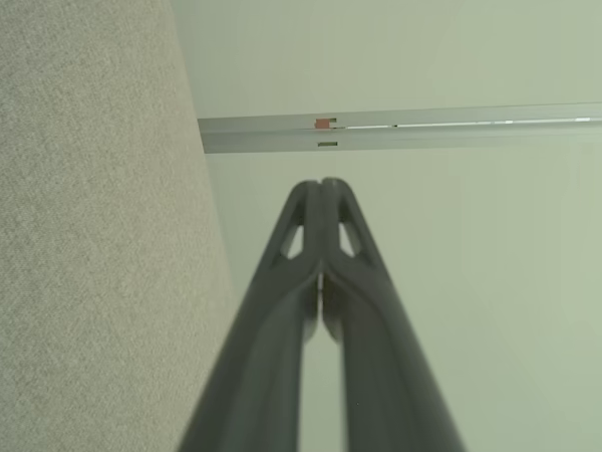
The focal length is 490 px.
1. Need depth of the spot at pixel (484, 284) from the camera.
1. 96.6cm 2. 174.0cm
1
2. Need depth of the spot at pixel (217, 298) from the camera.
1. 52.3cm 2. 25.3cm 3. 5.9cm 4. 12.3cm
1
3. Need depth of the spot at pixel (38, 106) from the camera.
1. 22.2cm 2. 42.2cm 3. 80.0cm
1
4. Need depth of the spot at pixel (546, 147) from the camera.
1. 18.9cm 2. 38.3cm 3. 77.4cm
3
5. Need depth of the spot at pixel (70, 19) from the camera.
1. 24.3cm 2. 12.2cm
1
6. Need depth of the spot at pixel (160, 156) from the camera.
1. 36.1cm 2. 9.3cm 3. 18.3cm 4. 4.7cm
1
